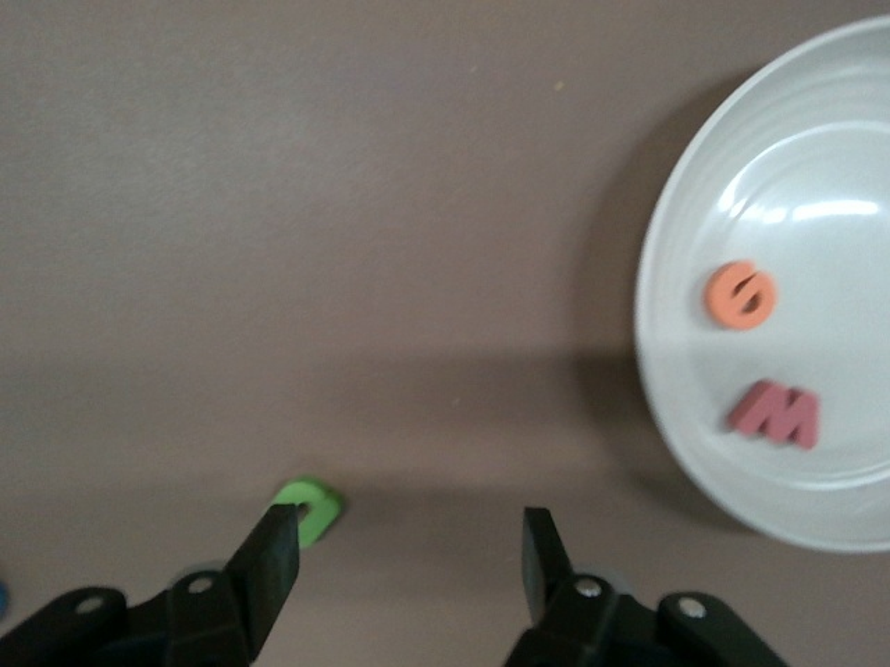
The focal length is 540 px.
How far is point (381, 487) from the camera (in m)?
0.223
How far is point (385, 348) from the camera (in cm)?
21.6
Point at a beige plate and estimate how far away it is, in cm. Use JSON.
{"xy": [835, 250], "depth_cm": 21.7}
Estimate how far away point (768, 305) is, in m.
0.214
